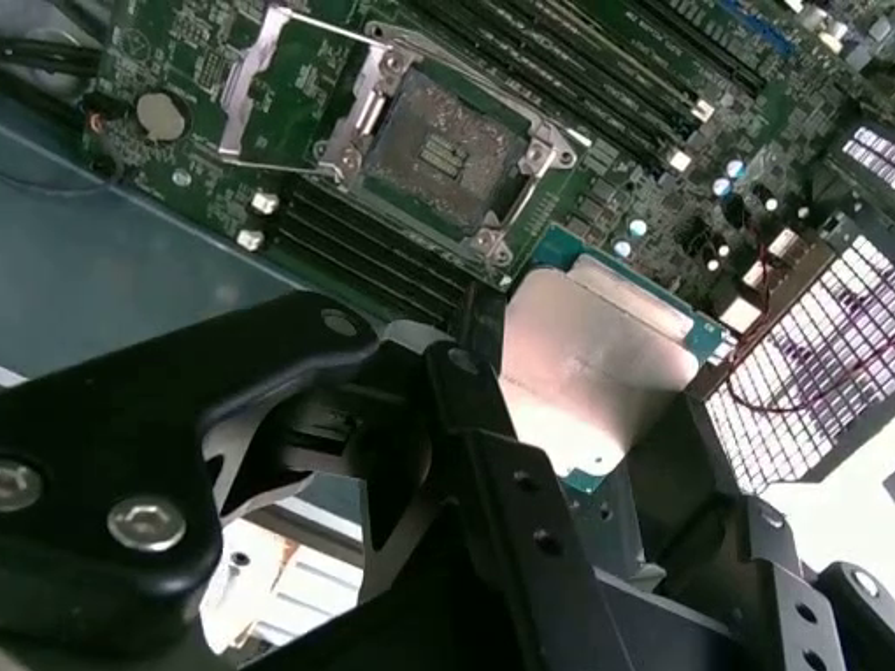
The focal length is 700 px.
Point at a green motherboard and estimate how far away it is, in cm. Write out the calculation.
Position in the image: (393, 148)
Edges: (118, 162), (811, 162)
Apparent span = 811 − 118 = 693 px
True span ≈ 31.6 cm
Depth = focal length × true span ÷ apparent span = 700 × 31.6 ÷ 693 = 31.9 cm
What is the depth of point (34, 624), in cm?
5.8
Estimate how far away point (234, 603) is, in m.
0.448
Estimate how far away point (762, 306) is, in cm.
32.5
